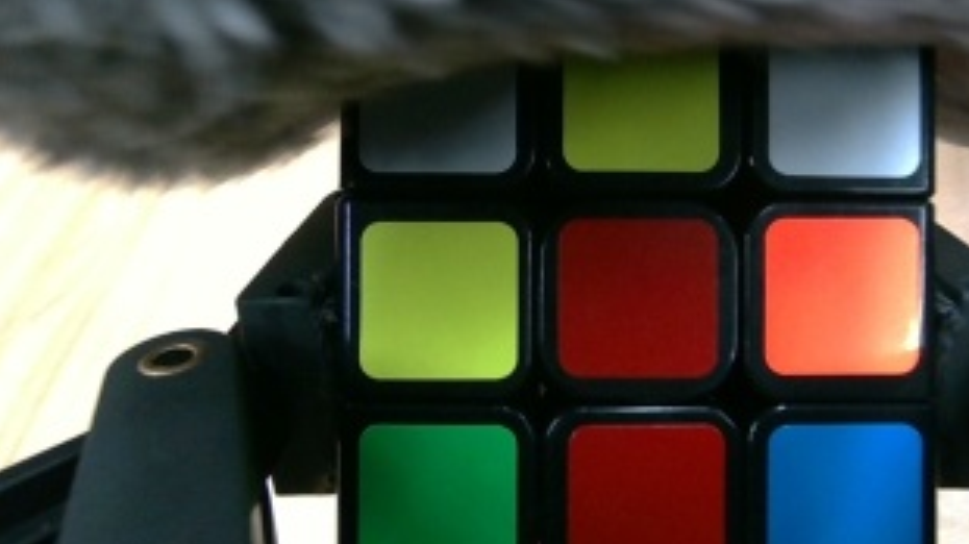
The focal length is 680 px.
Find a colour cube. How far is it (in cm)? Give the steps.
Pixel: (636, 329)
Edge pixels: (343, 325), (931, 320)
Apparent size = √((931 − 343)² + (325 − 320)²) = 588 px
True size ≈ 6.1 cm
Depth = focal length × true size / apparent size = 680 × 6.1 / 588 = 7.1 cm
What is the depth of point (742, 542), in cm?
7.0
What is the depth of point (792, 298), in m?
0.070
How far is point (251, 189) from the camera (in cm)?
24.4
